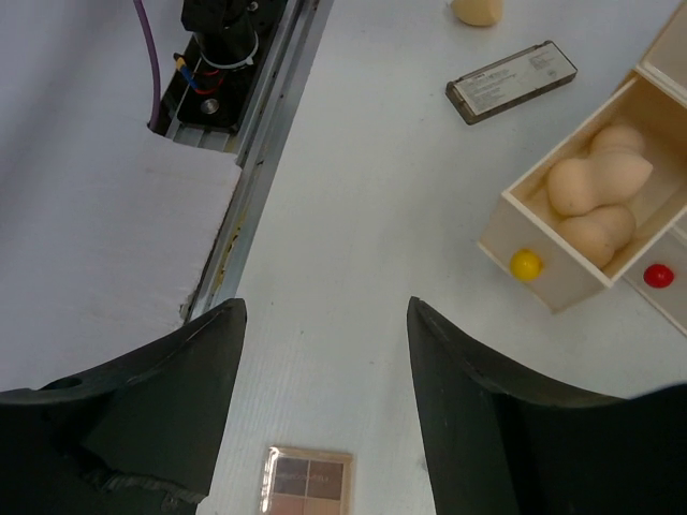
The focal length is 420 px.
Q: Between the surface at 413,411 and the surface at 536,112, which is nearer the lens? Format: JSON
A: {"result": "surface at 413,411"}
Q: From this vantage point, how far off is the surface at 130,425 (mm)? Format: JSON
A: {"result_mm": 72}
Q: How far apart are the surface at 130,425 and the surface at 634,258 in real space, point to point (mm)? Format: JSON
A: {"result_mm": 240}
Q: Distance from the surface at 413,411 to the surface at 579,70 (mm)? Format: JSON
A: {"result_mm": 395}
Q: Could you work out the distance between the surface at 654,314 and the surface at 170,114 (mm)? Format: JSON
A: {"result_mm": 515}
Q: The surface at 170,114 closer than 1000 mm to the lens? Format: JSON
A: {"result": true}
